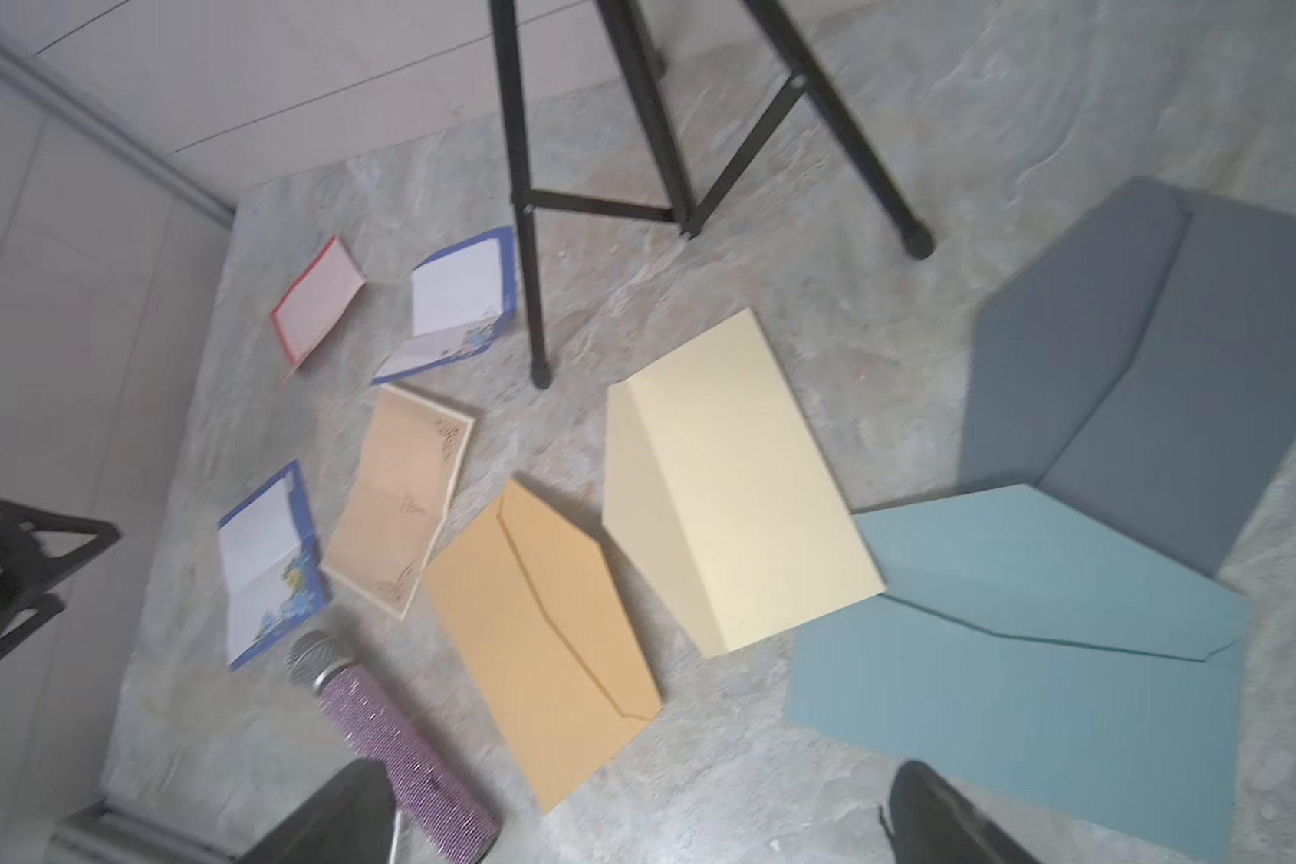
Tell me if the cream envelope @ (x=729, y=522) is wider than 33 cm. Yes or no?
No

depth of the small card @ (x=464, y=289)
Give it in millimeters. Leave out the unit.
530

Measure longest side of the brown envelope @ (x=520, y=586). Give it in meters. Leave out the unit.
0.220

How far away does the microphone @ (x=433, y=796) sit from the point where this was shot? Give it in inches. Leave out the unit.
15.5

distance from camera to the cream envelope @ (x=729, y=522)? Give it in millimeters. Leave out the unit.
386

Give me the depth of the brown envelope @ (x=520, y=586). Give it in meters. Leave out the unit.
0.439

